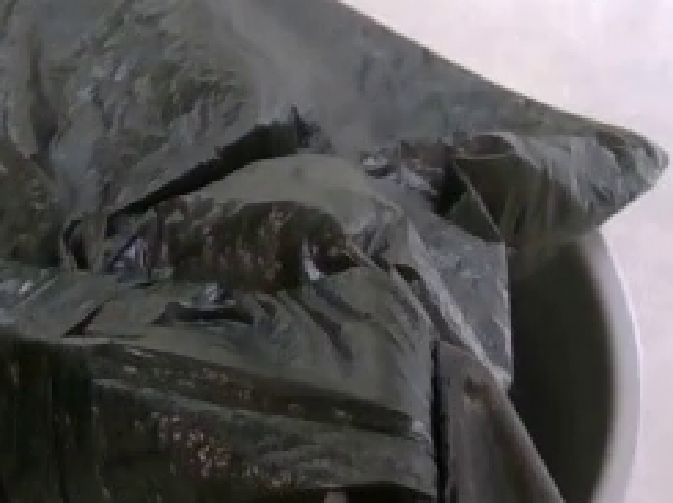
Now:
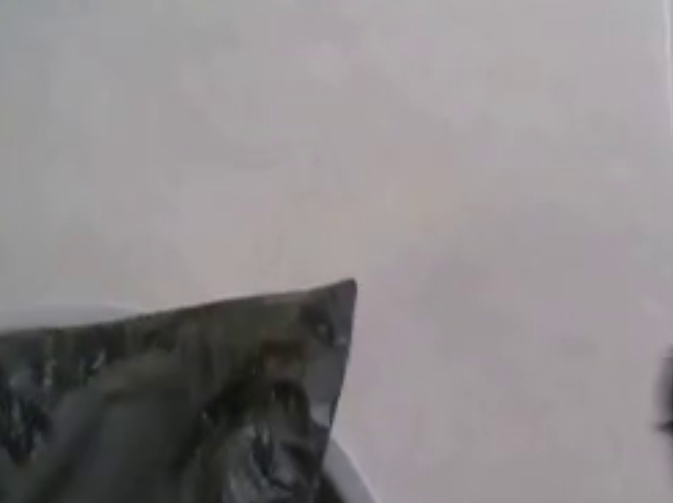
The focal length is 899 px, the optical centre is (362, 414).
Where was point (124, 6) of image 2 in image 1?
out of view
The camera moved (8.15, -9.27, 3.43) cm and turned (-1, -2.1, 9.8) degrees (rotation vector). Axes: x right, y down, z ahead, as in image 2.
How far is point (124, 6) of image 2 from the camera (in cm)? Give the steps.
Same point in image 1: out of view, so can't triangulate
Estimated depth ≈ 61.7 cm
